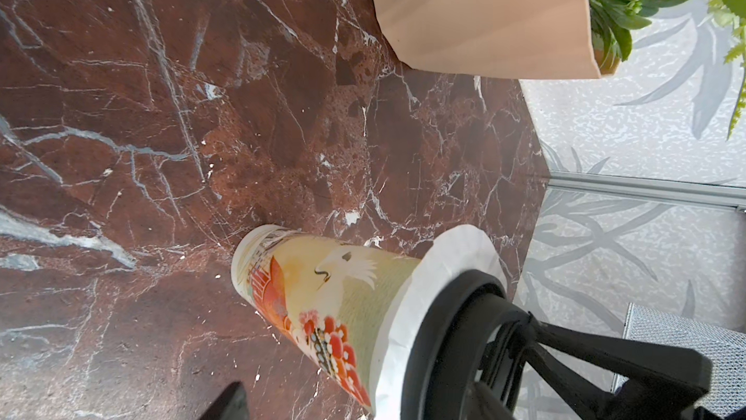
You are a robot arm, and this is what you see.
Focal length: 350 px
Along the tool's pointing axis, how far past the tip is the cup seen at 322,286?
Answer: 8.9 centimetres.
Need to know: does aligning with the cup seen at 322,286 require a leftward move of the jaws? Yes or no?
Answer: Yes.
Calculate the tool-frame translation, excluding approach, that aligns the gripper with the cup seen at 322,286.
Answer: Left 1.9 centimetres, then down 3.9 centimetres.
